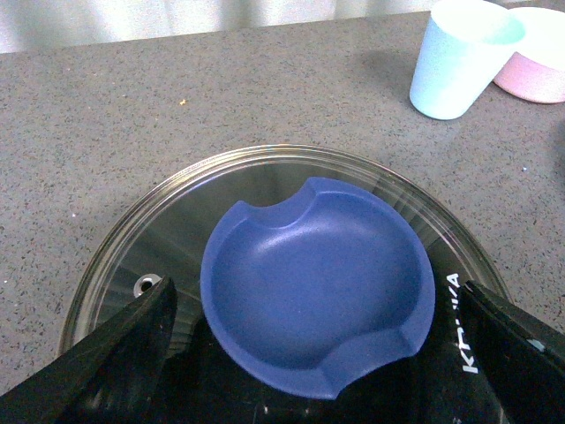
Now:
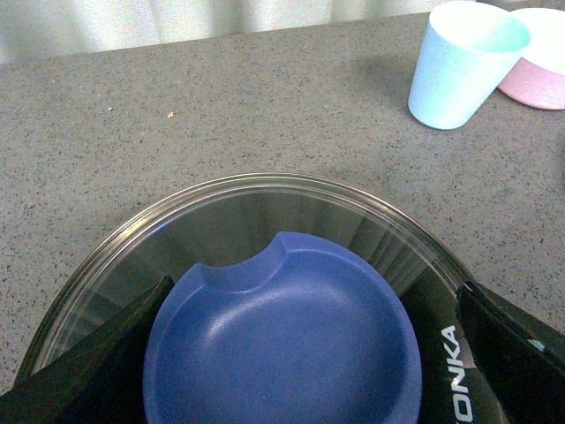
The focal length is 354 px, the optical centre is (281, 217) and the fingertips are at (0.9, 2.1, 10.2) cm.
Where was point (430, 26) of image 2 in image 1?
[431, 21]
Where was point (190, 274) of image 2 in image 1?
[232, 209]
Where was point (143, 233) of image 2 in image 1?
[165, 201]
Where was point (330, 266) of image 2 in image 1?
[356, 206]
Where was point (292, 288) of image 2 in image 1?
[322, 224]
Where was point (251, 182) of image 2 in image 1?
[268, 153]
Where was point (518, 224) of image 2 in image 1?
[513, 207]
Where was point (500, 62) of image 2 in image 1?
[496, 54]
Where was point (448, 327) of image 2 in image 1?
[451, 274]
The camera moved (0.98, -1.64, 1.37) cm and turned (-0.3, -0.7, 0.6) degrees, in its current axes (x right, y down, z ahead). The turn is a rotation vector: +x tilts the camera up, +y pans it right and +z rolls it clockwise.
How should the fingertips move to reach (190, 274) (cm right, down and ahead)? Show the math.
Same point in image 1: (232, 209)
Lens distortion: small
With the camera's turn undone = (232, 209) rotated by (0.3, 0.7, -0.6) degrees = (236, 208)
Disparity in y = 208 − 274 = -66 px
Pixels from centre = 208 − 217 = -9 px
Depth = (focal length × move down − pixels from centre × move ahead) / disparity = (354 × (-1.64) − (-9) × 1.37) / (-66) = (-580.56 − (-12.33)) / (-66) = -568.23 / (-66) = 8.6 cm
Right of the camera = (x − centre x) × depth / focal length = (190 − 281) × 8.6 / 354 = -2.2 cm
Down from the camera = (y − centre y) × depth / focal length = (274 − 217) × 8.6 / 354 = 1.4 cm
Offset = (right, down, depth) − fingertips = (-2.2, 1.4, 8.6) − (0.9, 2.1, 10.2) = (-3.1, -0.7, -1.6) cm
If I closed now, would that point be between the fingertips? maybe
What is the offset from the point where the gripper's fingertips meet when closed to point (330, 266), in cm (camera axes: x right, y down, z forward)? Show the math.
Same point in image 1: (356, 206)
Lens distortion: small
With the camera's turn undone = (356, 206) rotated by (0.3, 0.7, -0.6) degrees = (360, 203)
Disparity in y = 203 − 266 = -63 px
Pixels from centre = 203 − 217 = -14 px
Depth = (focal length × move down − pixels from centre × move ahead) / disparity = (354 × (-1.64) − (-14) × 1.37) / (-63) = (-580.56 − (-19.18)) / (-63) = -561.38 / (-63) = 8.9 cm
Right of the camera = (x − centre x) × depth / focal length = (330 − 281) × 8.9 / 354 = 1.2 cm
Down from the camera = (y − centre y) × depth / focal length = (266 − 217) × 8.9 / 354 = 1.2 cm
Offset = (right, down, depth) − fingertips = (1.2, 1.2, 8.9) − (0.9, 2.1, 10.2) = (0.3, -0.9, -1.3) cm
If I closed now, would that point be between the fingertips? maybe
